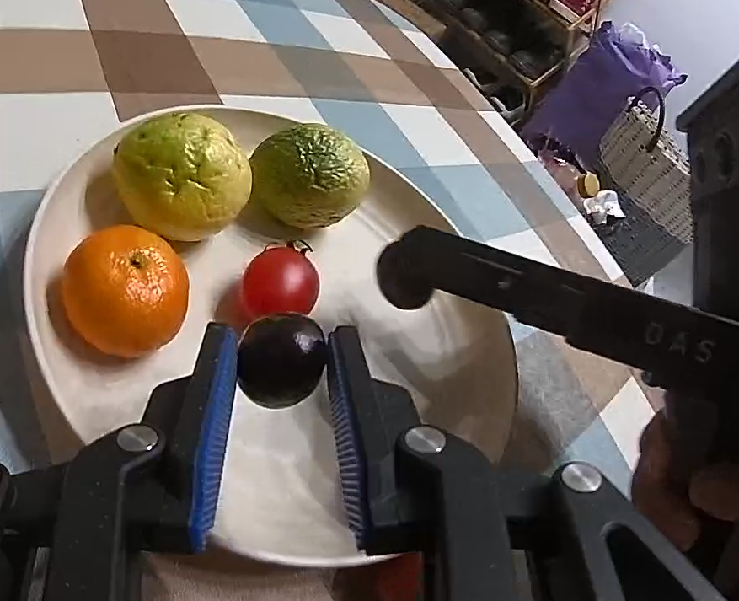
closer to viewer pixel (661, 77) vs pixel (522, 370)	pixel (522, 370)
pixel of the red fruit	(399, 584)
cream plate position in the image	(429, 351)
dark plum in view	yes
